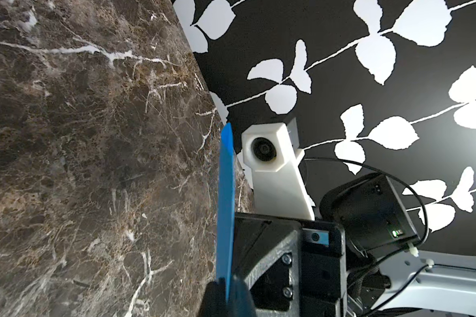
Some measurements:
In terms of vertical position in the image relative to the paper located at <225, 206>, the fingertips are further down.
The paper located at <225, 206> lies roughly 2.8cm from the fingertips.
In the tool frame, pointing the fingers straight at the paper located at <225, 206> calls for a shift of 0.2cm to the left and 2.5cm up.
